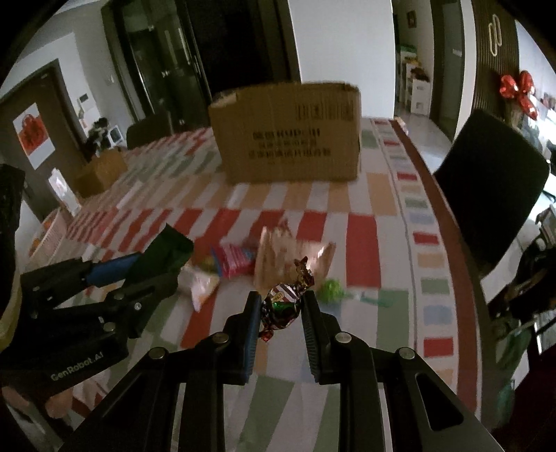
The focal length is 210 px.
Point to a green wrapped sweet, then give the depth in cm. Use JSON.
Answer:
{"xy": [330, 289], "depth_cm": 20.8}

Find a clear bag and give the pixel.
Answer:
(285,254)

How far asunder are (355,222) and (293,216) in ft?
0.297

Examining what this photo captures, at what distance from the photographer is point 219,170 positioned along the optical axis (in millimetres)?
438

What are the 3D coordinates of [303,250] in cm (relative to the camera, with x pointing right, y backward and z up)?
(2.3, -22.1, -1.2)

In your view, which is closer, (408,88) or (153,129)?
(153,129)

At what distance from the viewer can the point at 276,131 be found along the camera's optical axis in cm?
29.4

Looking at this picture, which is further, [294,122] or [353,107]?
[294,122]

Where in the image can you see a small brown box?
(101, 170)

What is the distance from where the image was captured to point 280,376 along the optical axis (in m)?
0.178

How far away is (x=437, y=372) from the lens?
144 millimetres

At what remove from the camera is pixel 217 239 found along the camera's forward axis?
1.001 feet

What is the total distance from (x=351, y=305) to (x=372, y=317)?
0.090ft

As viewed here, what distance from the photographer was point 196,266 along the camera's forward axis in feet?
0.916

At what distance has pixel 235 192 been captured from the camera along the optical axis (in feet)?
1.219

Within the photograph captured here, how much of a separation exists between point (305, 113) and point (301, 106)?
0.012 metres

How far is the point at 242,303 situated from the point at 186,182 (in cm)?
32.7

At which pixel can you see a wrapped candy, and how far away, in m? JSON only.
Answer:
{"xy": [283, 306], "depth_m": 0.108}

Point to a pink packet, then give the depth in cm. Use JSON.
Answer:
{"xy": [236, 261], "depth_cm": 24.4}

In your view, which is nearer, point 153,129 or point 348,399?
point 348,399

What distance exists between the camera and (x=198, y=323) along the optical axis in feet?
0.738

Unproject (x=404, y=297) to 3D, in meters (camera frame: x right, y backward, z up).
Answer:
(0.138, -0.206, -0.065)
